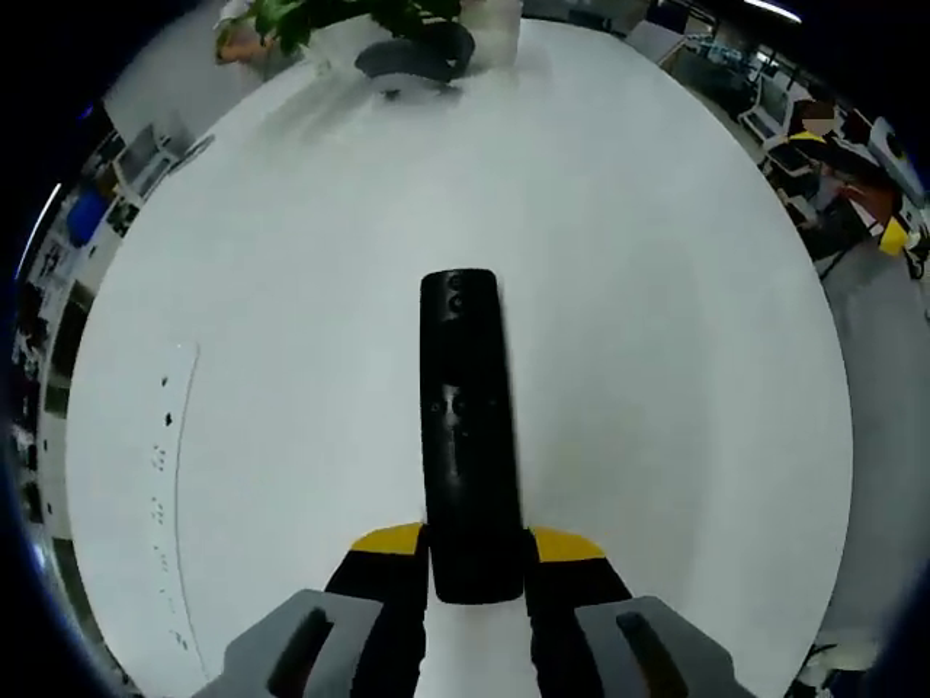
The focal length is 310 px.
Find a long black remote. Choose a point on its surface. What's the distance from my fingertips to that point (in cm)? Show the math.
Where the fingertips would meet: pixel (473, 490), depth ≈ 12.4 cm
Long black remote: pixel (467, 422), depth ≈ 12.1 cm
Ahead = object depth - fingertip depth = 12.1 - 12.4 = -0.3 cm
Right of the fingertips ≈ -0.2 cm
Down from the fingertips ≈ -3.1 cm
Distance = sqrt(ahead^2 + right^2 + down^2) = sqrt((-0.3)^2 + (-0.2)^2 + (-3.1)^2) = 3.1 cm
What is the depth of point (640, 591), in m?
0.114
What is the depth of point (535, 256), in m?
0.165
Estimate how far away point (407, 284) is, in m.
0.162
